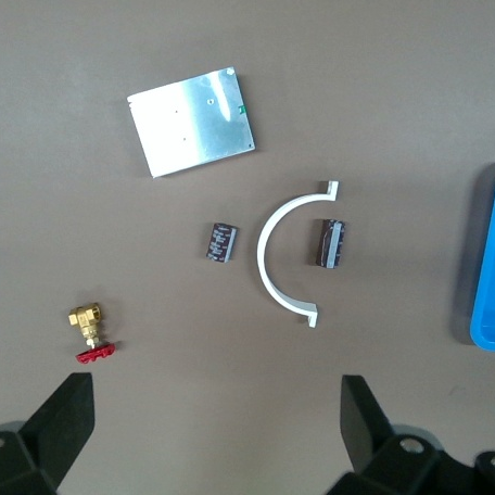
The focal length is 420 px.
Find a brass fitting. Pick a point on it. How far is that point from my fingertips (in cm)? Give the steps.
Where the fingertips would meet: pixel (217, 398), depth ≈ 16.4 cm
Brass fitting: pixel (86, 316), depth ≈ 56.5 cm
Ahead = object depth - fingertip depth = 56.5 - 16.4 = 40.1 cm
Right of the fingertips ≈ -20.1 cm
Down from the fingertips ≈ 4.2 cm
Straight-line distance = √(ahead² + right² + down²) = √(40.1² + (-20.1)² + 4.2²) = 45.1 cm
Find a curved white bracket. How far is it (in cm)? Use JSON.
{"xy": [308, 309], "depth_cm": 57.1}
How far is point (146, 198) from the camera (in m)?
0.557
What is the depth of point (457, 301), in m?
0.604
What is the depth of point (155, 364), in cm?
60.7
